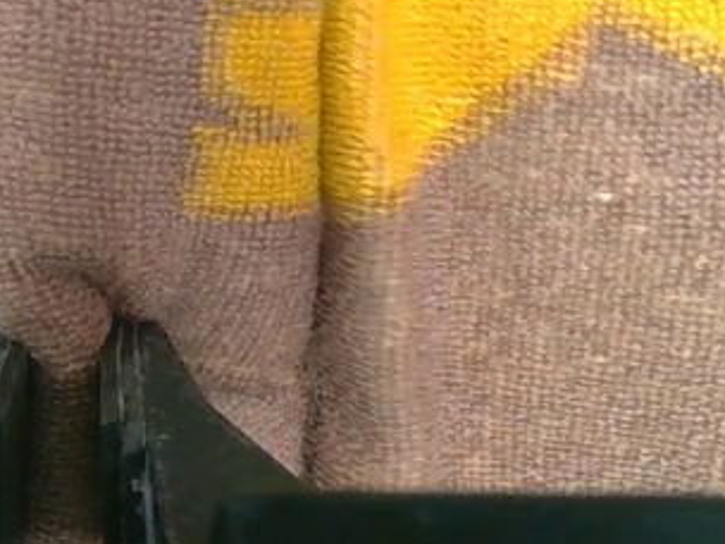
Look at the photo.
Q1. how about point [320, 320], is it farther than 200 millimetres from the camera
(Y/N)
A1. N

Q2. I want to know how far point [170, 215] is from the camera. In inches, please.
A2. Close to 5.1 inches.

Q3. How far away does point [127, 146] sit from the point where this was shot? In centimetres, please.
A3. Estimated at 12.5 centimetres.

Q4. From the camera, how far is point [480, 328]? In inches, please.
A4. The depth is 5.9 inches.

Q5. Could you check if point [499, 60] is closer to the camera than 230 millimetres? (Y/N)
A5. Y

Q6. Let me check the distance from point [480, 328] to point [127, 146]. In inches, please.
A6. 2.2 inches

